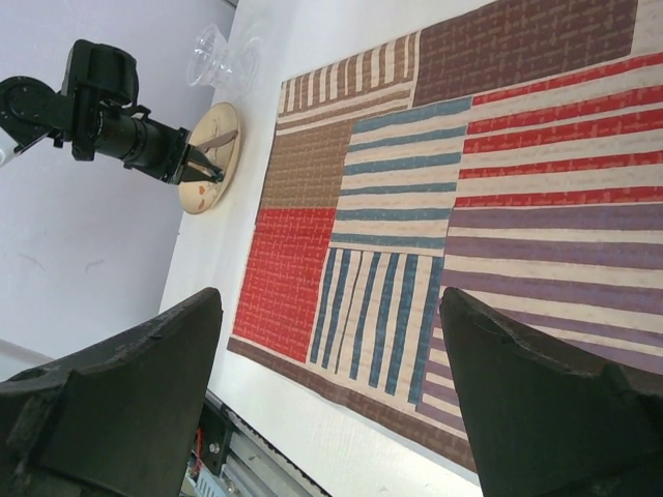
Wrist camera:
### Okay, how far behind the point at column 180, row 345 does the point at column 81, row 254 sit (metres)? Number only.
0.631

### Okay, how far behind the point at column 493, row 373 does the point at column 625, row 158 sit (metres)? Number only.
0.163

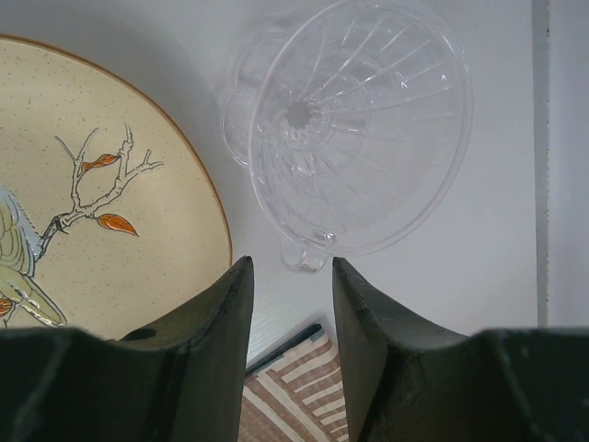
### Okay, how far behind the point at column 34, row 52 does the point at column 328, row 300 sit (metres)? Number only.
0.148

